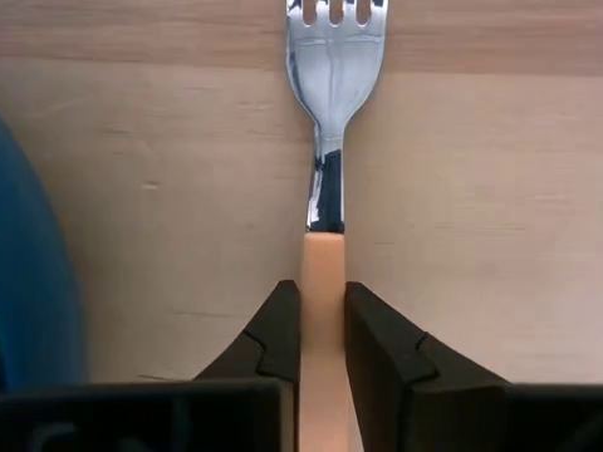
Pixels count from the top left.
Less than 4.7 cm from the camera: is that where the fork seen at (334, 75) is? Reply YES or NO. NO
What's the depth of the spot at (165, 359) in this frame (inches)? 5 in
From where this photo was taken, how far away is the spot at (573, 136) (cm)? 10 cm
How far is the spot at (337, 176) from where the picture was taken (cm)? 10 cm
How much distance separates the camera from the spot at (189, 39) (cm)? 11 cm
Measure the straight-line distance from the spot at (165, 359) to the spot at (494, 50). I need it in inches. 5 in
